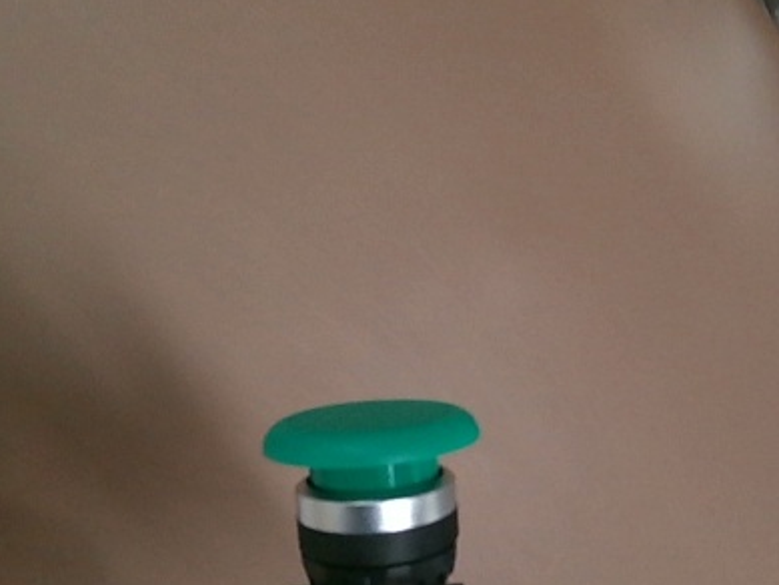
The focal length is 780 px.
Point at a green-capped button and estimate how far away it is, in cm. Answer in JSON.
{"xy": [365, 449], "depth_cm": 13.2}
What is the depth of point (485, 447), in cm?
38.4
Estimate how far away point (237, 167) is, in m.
0.35
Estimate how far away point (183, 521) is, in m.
0.35
